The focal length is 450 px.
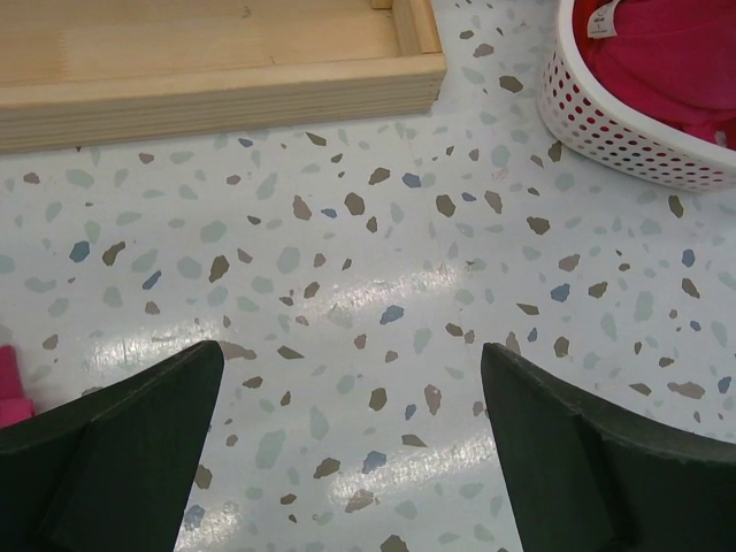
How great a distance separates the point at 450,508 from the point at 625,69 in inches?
12.91

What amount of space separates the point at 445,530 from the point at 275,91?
0.32 meters

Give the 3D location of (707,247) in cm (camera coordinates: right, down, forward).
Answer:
(28.2, -2.7, 37.6)

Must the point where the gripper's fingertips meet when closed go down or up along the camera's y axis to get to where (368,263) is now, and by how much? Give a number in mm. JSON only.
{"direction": "up", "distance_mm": 36}

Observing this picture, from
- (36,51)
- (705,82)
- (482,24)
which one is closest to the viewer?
(705,82)

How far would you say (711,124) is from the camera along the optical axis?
1.086 feet

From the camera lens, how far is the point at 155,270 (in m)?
0.32

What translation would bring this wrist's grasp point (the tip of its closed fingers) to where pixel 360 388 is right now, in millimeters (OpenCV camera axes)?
(-2, 52, 169)

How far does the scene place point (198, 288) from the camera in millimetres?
317

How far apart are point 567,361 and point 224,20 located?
381 mm

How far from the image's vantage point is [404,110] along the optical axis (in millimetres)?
360

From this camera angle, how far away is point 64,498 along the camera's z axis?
0.07 meters

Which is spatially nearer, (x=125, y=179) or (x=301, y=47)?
(x=125, y=179)

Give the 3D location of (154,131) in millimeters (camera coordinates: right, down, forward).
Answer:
(-161, -108, 324)

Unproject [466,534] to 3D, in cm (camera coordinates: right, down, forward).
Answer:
(6.2, 17.5, 30.5)

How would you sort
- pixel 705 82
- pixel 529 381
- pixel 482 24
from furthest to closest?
pixel 482 24 > pixel 705 82 > pixel 529 381

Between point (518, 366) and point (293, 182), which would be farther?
point (293, 182)

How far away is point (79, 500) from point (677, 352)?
40.2cm

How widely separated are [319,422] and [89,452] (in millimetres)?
240

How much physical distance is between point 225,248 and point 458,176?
189 mm

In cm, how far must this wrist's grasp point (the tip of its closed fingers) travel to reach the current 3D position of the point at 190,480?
5.9

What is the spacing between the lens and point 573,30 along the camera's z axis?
1.070ft

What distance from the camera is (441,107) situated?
1.219 ft

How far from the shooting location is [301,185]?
34.2 centimetres

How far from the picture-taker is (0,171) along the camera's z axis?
0.32 m

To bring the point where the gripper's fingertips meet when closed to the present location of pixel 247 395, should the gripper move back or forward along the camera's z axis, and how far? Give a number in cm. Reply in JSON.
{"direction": "forward", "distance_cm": 15.8}
